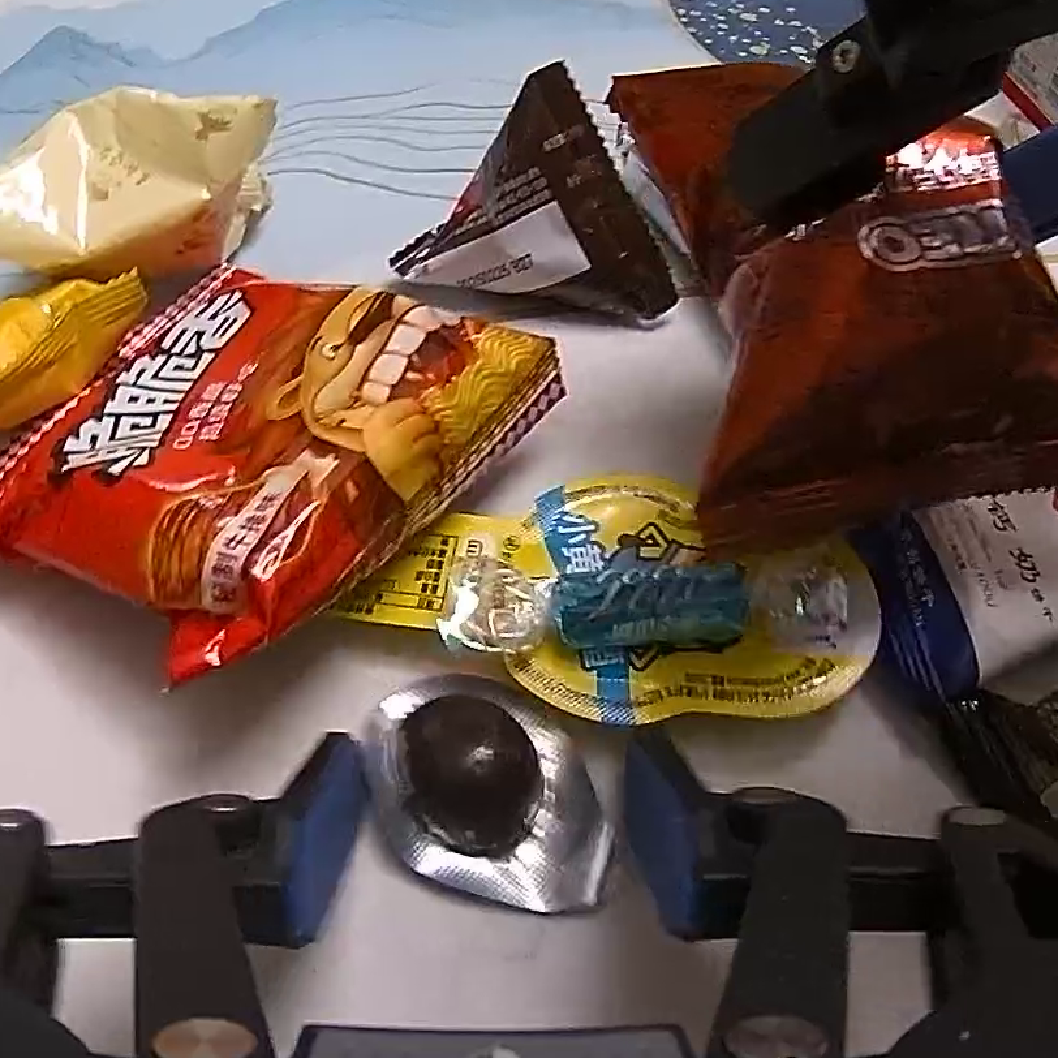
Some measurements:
Keeping the yellow jelly pack @ (21, 357) visible while masking the foil-wrapped dark chocolate ball @ (471, 757), from which side of the image should a card slide in: left or right? right
Treating the image as a 2D array with row 0 at the bottom, is the foil-wrapped dark chocolate ball @ (471, 757) in a higher-numbered row than the yellow jelly pack @ (21, 357)? no
Told to pick the object farther right in the photo, which should the robot choose: the yellow jelly pack @ (21, 357) or the foil-wrapped dark chocolate ball @ (471, 757)? the foil-wrapped dark chocolate ball
